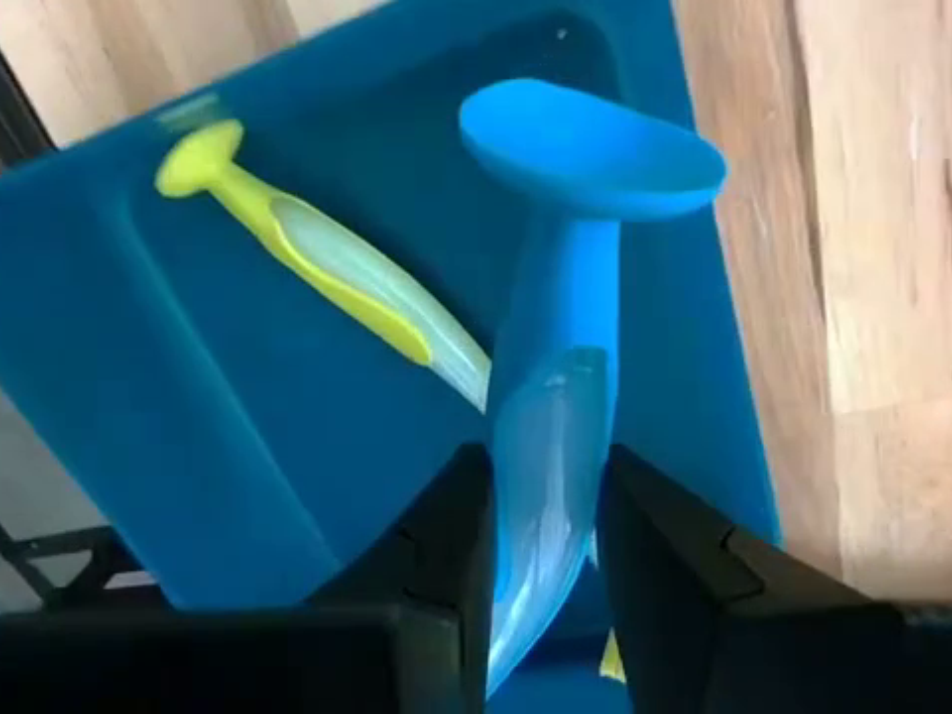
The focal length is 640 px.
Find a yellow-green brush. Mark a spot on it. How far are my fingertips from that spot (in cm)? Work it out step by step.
Where the fingertips would meet: pixel (552, 465), depth ≈ 10.9 cm
Yellow-green brush: pixel (330, 250), depth ≈ 19.0 cm
Ahead = object depth - fingertip depth = 19.0 - 10.9 = 8.1 cm
Right of the fingertips ≈ -5.8 cm
Down from the fingertips ≈ -5.0 cm
Straight-line distance = sqrt(ahead^2 + right^2 + down^2) = sqrt(8.1^2 + (-5.8)^2 + (-5.0)^2) = 11.1 cm
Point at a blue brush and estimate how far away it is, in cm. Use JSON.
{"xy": [568, 316], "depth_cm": 8.8}
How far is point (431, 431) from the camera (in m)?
0.244
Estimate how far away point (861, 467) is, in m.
0.226
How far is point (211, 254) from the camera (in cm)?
22.1
